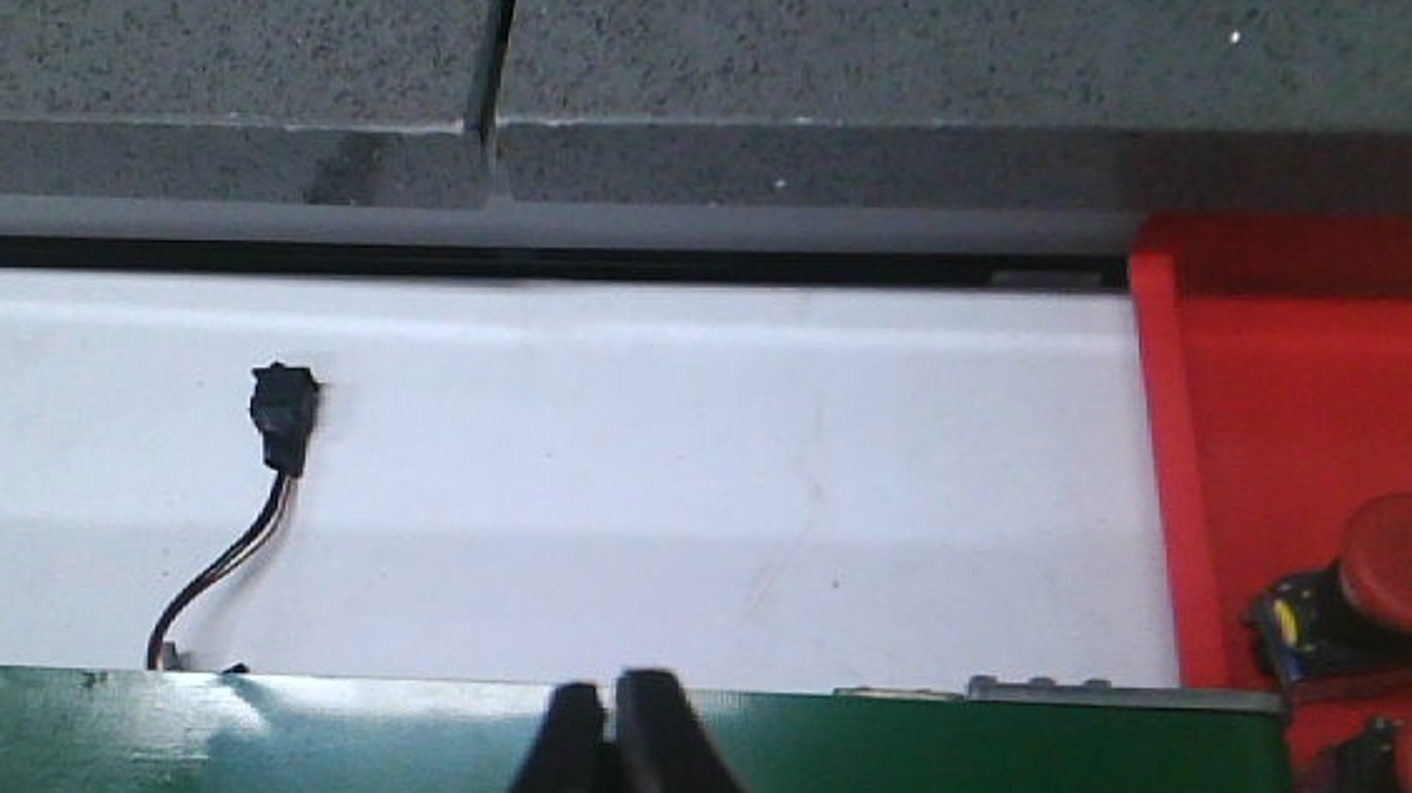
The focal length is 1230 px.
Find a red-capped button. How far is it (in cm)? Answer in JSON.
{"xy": [1368, 566], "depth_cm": 30.9}
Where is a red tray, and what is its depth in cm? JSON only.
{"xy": [1275, 393], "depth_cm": 41.3}
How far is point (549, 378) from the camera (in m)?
0.446
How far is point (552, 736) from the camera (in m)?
0.098
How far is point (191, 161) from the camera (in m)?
0.408
